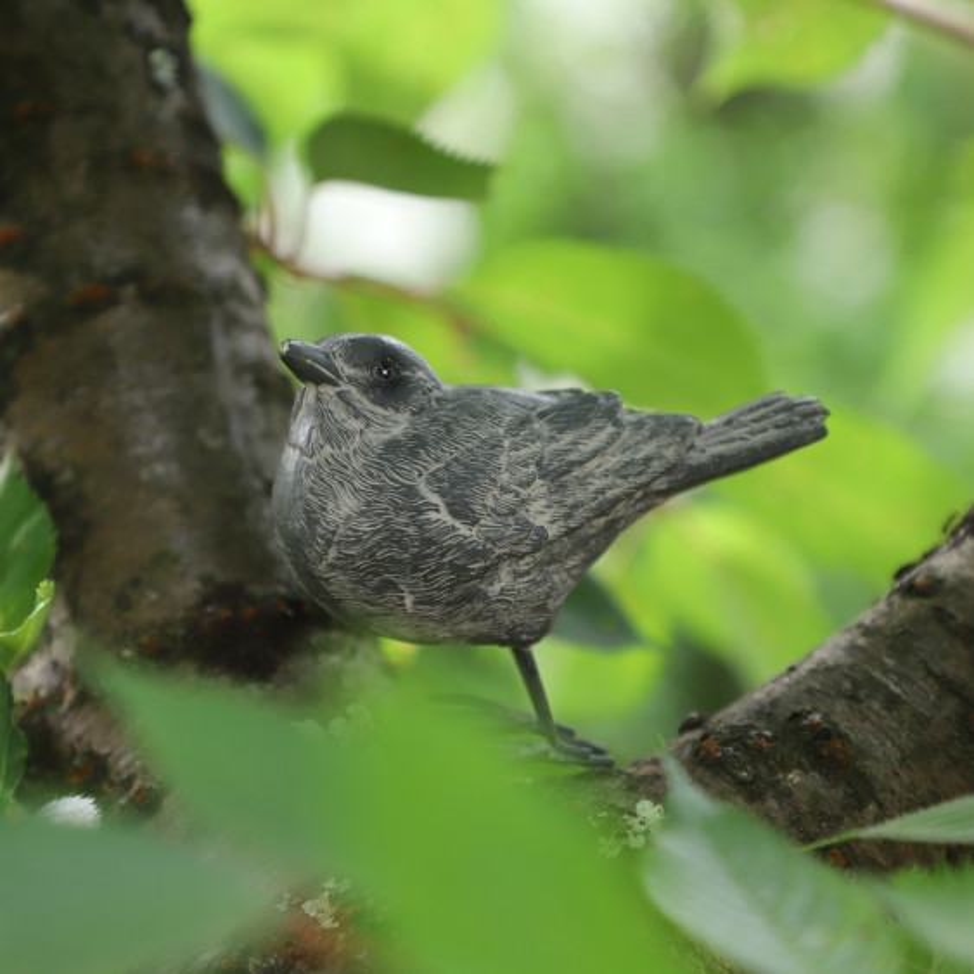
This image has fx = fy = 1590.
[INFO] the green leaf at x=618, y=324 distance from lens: 46.6 centimetres
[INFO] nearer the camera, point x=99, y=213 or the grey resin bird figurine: the grey resin bird figurine
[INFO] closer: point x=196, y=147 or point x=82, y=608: point x=82, y=608
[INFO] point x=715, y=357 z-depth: 45.5 centimetres
